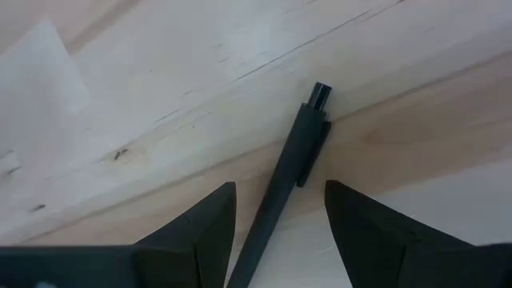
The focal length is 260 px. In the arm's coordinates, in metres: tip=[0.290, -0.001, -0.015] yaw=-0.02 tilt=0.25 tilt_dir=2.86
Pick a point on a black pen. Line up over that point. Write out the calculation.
Black pen: pixel (284, 180)
Going straight down, the gripper lands at: (282, 189)
Error right in the picture ~ 0.001 m
Error up in the picture ~ 0.006 m
Picture right, in the arm's axes = (cos(yaw), sin(yaw)) = (cos(-0.02), sin(-0.02)) = (1.000, -0.020)
Picture up, in the arm's axes = (-sin(yaw), cos(yaw)) = (0.020, 1.000)
Move = error right * picture right + error up * picture up = 0.001 * (1.000, -0.020) + 0.006 * (0.020, 1.000) = (0.001, 0.006) m
Goal = tip + move = (0.290, -0.001) + (0.001, 0.006) = (0.291, 0.005) m
Length of the move = sqrt(0.001**2 + 0.006**2) = 0.006 m
Lined up before moving (within 0.02 m)? 0.006 < 0.02, so yes
